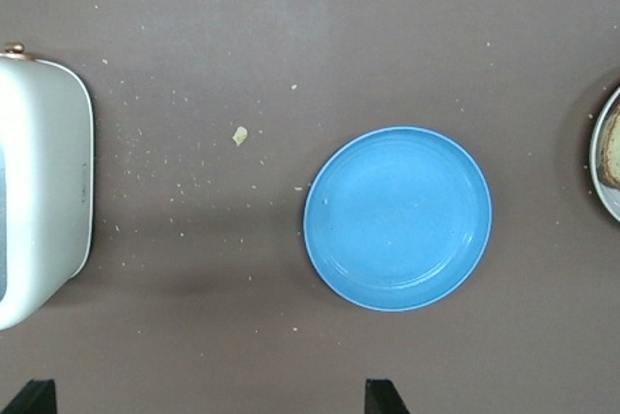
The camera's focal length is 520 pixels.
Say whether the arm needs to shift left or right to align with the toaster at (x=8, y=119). Left
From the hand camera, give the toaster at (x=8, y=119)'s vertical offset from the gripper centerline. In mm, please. Up 97 millimeters
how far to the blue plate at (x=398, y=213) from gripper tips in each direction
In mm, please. Right 174 millimeters, then up 5 millimeters, then forward 402 millimeters
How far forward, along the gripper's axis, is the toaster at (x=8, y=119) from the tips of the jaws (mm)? 232 millimeters
